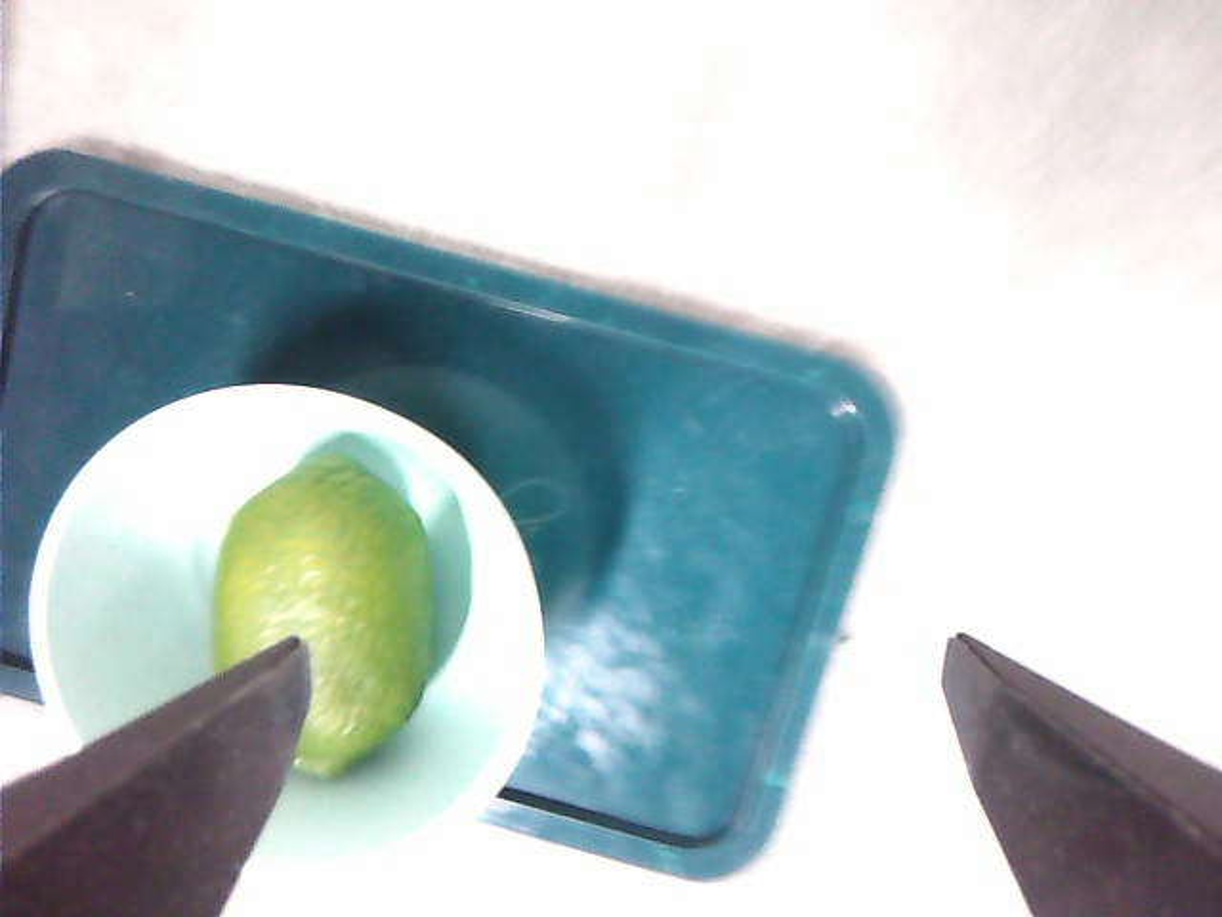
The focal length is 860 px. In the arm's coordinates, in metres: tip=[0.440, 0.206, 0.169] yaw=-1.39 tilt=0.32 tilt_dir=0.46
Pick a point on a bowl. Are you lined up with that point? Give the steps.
Bowl: at (121, 591)
Going straight down, the gripper lands at: (666, 529)
Offset right in the picture: about -0.131 m
Offset up in the picture: about -0.011 m
Picture right, in the arm's axes = (cos(yaw), sin(yaw)) = (cos(-1.39), sin(-1.39)) = (0.180, -0.984)
Picture up, in the arm's axes = (-sin(yaw), cos(yaw)) = (0.984, 0.180)
Move = offset right * picture right + offset up * picture up = -0.131 * (0.180, -0.984) + (-0.011) * (0.984, 0.180) = (-0.034, 0.127) m
Target = tip + move = (0.440, 0.206) + (-0.034, 0.127) = (0.406, 0.333) m
Distance to move = sqrt((-0.034)^2 + 0.127^2) = 0.131 m
Lined up (within 0.02 m)? 0.131 >= 0.02, so no
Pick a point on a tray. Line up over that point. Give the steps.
Tray: at (690, 469)
Going straight down, the gripper lands at: (666, 529)
Offset right in the picture: about 0.007 m
Offset up in the picture: about 0.018 m
Picture right, in the arm's axes = (cos(yaw), sin(yaw)) = (cos(-1.39), sin(-1.39)) = (0.180, -0.984)
Picture up, in the arm's axes = (-sin(yaw), cos(yaw)) = (0.984, 0.180)
Move = offset right * picture right + offset up * picture up = 0.007 * (0.180, -0.984) + 0.018 * (0.984, 0.180) = (0.019, -0.004) m
Target = tip + move = (0.440, 0.206) + (0.019, -0.004) = (0.459, 0.202) m
Distance to move = sqrt(0.019^2 + (-0.004)^2) = 0.019 m
Lined up already (within 0.02 m)? 0.019 < 0.02, so yes
